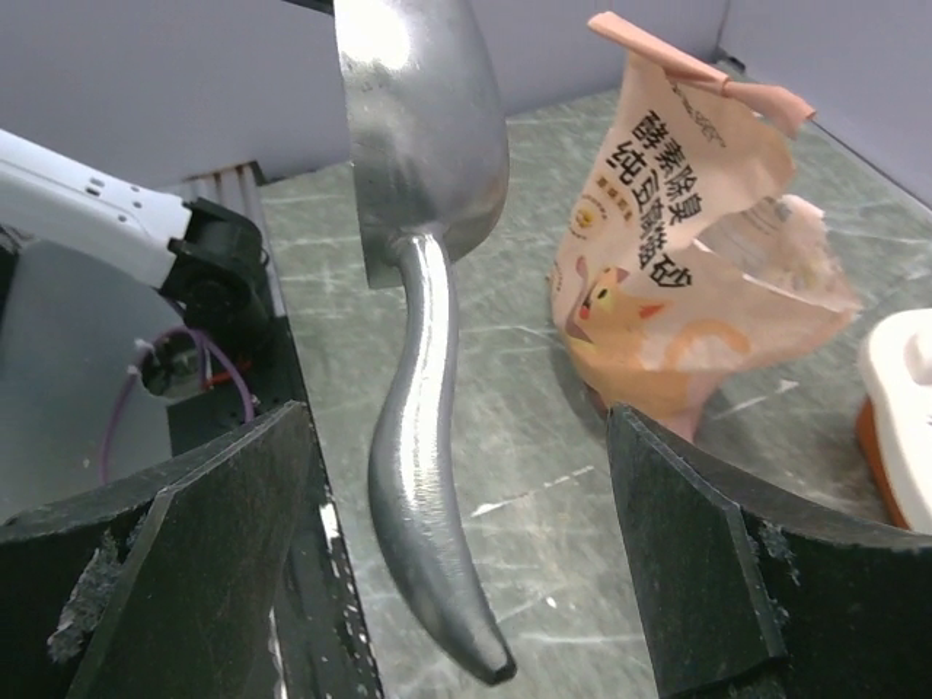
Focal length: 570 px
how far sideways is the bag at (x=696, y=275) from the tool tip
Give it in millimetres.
Right 144 mm
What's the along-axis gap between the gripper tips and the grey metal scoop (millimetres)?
Roughly 42 mm
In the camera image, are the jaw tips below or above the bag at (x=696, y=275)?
Below
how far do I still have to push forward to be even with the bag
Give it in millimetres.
Roughly 188 mm
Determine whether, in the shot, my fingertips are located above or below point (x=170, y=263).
Below
